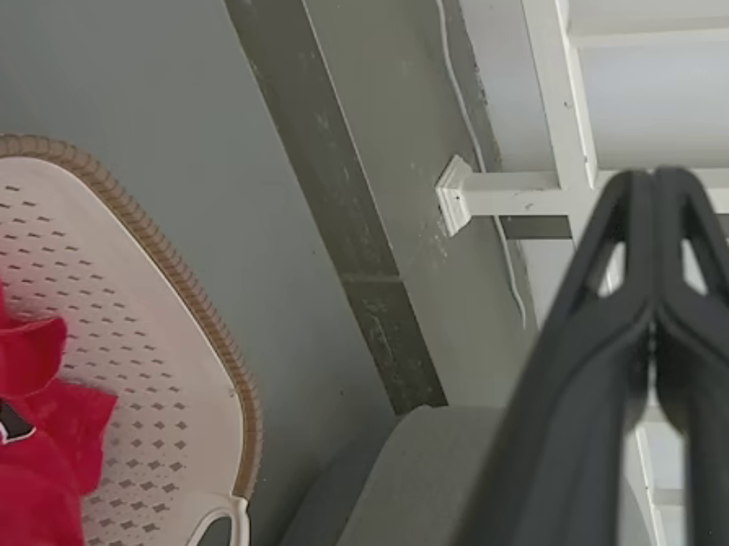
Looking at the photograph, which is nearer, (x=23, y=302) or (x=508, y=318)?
(x=23, y=302)

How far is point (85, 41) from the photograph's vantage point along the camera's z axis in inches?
24.32

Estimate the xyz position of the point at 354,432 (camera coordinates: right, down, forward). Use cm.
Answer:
(-0.5, 17.3, 95.5)

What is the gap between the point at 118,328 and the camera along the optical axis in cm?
55.6

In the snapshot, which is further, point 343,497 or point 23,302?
point 343,497

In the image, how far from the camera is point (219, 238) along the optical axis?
749 mm

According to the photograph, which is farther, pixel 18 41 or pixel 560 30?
pixel 560 30

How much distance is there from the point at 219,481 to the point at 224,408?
4.4cm

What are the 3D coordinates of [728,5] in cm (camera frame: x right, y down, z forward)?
(44.3, -33.3, 90.6)

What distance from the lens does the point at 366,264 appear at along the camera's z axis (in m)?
0.889

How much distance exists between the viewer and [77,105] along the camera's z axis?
618mm

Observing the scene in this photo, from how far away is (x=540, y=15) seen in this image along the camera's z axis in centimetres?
75.8

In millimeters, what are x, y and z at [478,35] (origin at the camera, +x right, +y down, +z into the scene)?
(143, -316, 1053)

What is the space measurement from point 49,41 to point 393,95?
350mm

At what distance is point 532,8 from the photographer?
75.7 cm

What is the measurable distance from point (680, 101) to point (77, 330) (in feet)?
2.577

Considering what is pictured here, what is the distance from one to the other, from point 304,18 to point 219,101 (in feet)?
0.330

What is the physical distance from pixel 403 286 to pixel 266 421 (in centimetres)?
18.7

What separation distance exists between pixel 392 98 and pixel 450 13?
0.203 meters

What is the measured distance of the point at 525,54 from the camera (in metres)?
1.054

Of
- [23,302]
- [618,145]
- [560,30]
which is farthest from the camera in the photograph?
[618,145]

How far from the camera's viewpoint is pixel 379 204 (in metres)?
0.839

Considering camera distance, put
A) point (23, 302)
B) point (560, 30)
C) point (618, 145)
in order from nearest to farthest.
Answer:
1. point (23, 302)
2. point (560, 30)
3. point (618, 145)
